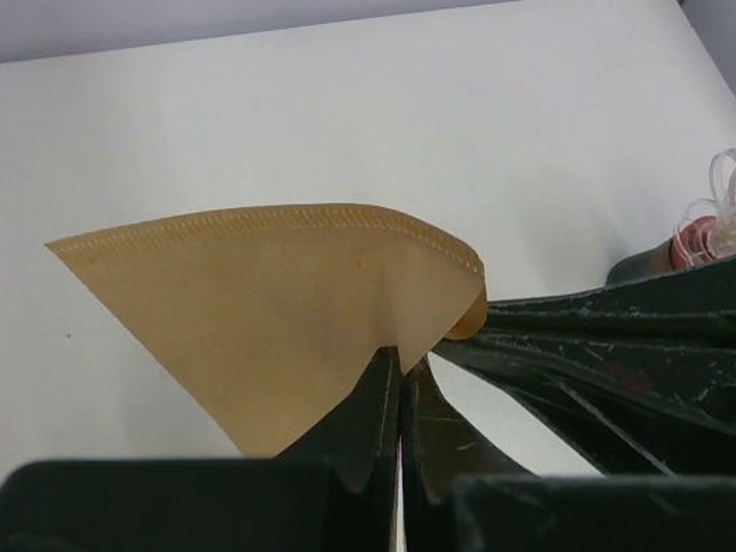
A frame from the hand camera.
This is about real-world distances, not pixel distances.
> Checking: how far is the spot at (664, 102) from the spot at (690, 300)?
The distance is about 771 mm.
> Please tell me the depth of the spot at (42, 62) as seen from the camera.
The depth is 625 mm.
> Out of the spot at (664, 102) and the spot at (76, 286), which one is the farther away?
The spot at (664, 102) is the more distant one.
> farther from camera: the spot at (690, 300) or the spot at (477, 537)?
The spot at (690, 300) is further away.
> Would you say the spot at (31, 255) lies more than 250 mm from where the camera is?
Yes.
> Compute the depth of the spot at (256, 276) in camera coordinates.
Depth: 132 mm.
